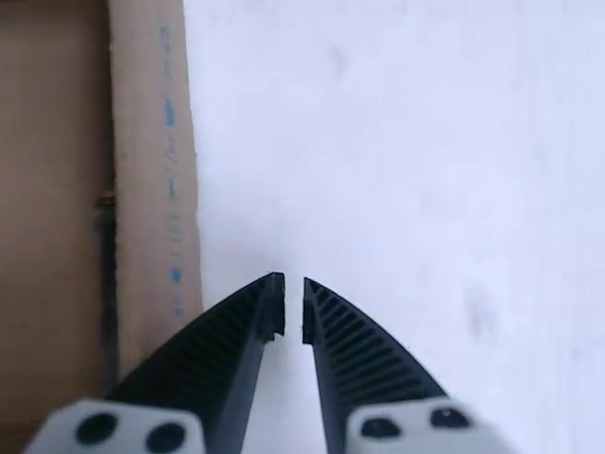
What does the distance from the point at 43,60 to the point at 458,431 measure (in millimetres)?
188

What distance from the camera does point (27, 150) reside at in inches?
6.50

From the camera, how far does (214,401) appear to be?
86 millimetres

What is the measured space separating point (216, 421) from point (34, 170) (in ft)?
0.44

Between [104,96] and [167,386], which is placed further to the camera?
[104,96]

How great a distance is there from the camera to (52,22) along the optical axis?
167 mm

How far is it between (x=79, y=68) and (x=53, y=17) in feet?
0.07

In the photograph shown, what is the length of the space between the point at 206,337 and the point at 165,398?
0.069ft

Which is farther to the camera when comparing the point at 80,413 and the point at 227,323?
the point at 227,323

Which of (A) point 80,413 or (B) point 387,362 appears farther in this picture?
(B) point 387,362

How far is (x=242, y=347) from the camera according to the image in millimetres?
102

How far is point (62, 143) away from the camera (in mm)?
166

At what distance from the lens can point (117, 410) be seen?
0.257 feet

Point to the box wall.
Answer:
(152, 169)

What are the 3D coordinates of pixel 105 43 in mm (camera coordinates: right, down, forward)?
(-80, -72, 168)

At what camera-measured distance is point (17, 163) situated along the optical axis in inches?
6.47

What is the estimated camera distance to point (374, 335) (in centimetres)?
10.7

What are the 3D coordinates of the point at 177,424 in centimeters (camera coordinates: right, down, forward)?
(-2.3, 3.5, 7.6)
